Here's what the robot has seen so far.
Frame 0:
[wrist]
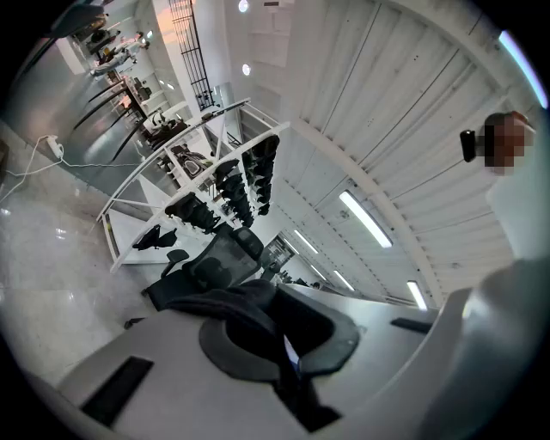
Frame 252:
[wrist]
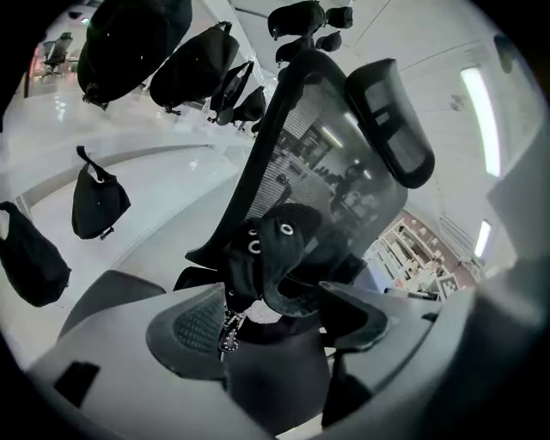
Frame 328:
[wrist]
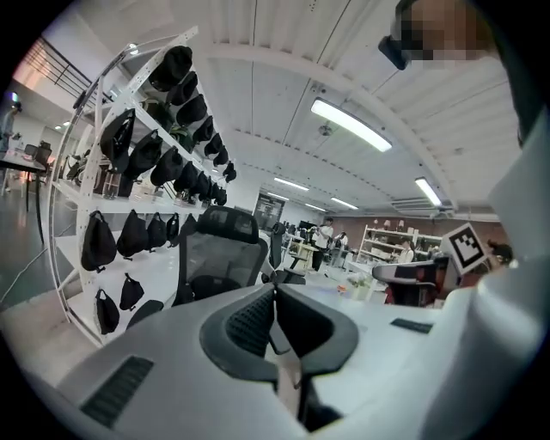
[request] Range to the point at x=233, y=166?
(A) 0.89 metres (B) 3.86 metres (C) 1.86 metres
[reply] (C) 1.86 metres
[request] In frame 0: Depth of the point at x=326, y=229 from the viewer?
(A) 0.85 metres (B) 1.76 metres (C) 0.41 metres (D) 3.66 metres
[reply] (D) 3.66 metres
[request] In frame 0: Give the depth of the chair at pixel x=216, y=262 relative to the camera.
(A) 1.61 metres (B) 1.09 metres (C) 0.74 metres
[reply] (B) 1.09 metres
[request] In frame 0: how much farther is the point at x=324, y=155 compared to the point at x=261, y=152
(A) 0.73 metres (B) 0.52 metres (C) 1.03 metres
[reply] (C) 1.03 metres
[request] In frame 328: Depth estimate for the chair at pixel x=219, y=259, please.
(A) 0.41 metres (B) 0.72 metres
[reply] (B) 0.72 metres
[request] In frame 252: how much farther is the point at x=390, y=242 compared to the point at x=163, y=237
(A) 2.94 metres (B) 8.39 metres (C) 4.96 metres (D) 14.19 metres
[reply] (A) 2.94 metres
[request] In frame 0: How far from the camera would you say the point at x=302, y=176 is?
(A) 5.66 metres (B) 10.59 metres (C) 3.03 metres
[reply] (C) 3.03 metres
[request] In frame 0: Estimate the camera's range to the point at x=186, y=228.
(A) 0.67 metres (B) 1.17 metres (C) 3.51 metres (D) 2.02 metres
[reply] (B) 1.17 metres
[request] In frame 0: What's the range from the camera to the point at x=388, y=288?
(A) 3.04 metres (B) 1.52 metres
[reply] (A) 3.04 metres
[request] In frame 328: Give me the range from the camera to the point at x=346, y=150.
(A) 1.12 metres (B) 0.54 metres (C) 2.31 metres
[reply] (C) 2.31 metres
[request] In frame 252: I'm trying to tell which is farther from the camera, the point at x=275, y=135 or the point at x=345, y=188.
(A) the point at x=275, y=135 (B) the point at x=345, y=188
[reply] (B) the point at x=345, y=188
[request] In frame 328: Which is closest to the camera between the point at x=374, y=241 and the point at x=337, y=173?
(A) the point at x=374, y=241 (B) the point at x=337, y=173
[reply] (B) the point at x=337, y=173
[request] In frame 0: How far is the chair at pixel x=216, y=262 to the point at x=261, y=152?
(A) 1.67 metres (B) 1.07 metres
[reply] (B) 1.07 metres
